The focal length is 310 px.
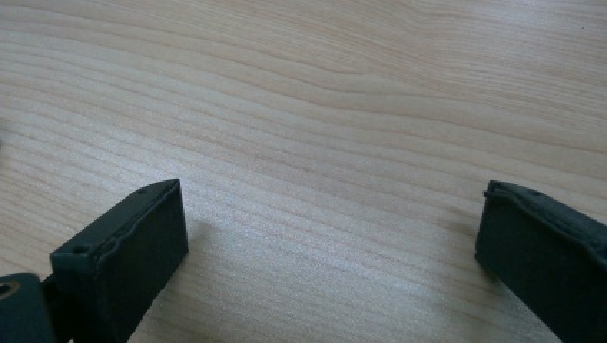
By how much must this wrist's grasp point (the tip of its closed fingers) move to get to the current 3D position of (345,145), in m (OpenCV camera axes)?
(0.007, -0.016, 0.001)

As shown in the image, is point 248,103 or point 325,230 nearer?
point 325,230

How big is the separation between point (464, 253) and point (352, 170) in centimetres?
4.3

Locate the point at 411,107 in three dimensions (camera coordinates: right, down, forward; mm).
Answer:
(42, -25, 120)

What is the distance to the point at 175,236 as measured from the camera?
79mm

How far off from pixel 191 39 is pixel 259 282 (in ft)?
0.361

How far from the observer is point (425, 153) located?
4.38 inches

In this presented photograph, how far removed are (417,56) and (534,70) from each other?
0.159 ft

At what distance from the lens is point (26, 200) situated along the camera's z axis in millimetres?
105

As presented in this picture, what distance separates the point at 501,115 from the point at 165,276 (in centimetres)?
12.7

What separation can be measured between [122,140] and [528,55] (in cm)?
17.0

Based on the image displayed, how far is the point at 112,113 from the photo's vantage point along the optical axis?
12.1cm

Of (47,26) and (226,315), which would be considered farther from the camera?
(47,26)

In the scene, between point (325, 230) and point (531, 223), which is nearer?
point (531, 223)

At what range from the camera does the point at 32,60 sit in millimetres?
134

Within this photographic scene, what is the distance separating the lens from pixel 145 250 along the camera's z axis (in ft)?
0.219

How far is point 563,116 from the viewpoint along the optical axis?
0.118 metres

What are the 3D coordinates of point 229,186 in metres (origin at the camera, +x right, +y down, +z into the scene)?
(-0.025, 0.005, 0.106)

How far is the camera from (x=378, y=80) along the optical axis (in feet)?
0.416

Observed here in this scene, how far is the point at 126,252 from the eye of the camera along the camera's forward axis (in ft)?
0.200

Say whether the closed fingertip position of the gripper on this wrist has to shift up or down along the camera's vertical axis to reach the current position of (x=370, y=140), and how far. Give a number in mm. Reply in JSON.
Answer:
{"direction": "up", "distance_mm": 18}

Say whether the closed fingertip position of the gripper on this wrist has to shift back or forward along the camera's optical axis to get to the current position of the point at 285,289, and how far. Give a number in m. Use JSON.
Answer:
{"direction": "back", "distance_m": 0.021}

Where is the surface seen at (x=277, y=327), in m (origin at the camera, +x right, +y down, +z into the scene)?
(-0.007, 0.044, 0.087)

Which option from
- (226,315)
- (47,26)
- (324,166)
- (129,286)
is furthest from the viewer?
(47,26)

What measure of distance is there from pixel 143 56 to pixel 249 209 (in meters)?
0.087

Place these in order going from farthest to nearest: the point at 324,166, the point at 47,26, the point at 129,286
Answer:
the point at 47,26 → the point at 324,166 → the point at 129,286

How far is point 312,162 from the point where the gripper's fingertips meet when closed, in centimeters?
1.1
